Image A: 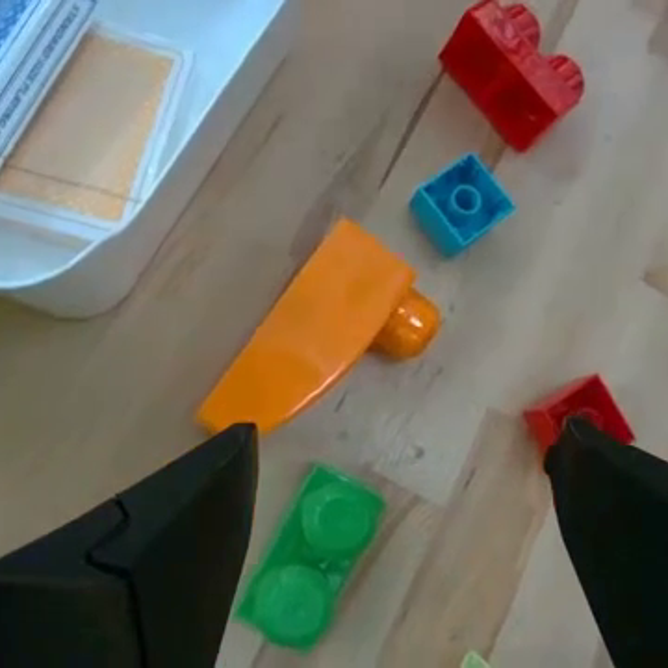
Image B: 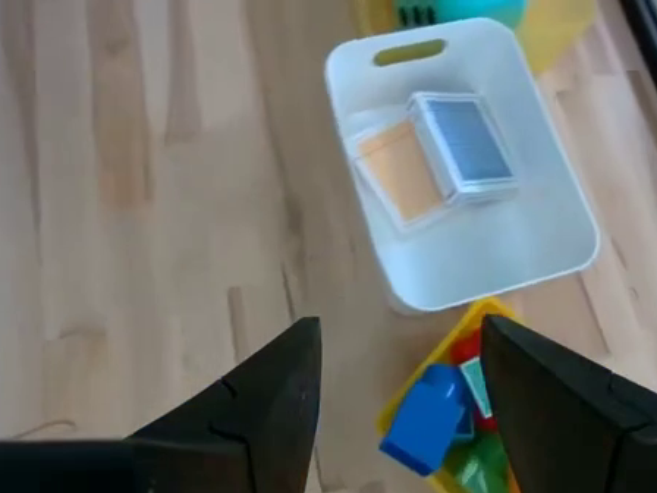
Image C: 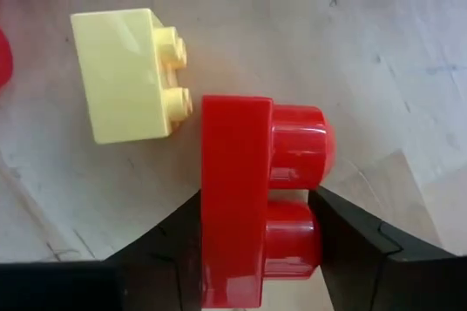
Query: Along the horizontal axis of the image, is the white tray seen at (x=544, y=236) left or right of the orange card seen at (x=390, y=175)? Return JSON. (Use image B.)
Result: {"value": "right"}
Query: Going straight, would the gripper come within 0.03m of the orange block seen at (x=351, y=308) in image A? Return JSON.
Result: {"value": true}
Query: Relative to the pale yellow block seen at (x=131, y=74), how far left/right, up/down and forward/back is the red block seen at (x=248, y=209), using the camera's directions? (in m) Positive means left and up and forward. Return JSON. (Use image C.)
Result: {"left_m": -0.030, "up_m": -0.035, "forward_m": 0.008}
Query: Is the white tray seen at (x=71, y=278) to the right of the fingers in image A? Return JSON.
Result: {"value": false}
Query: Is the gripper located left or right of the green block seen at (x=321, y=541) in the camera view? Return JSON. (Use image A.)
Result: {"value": "right"}
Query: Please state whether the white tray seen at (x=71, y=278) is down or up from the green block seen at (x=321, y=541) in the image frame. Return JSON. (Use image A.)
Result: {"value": "up"}
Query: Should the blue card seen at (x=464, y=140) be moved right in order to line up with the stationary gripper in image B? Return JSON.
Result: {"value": false}
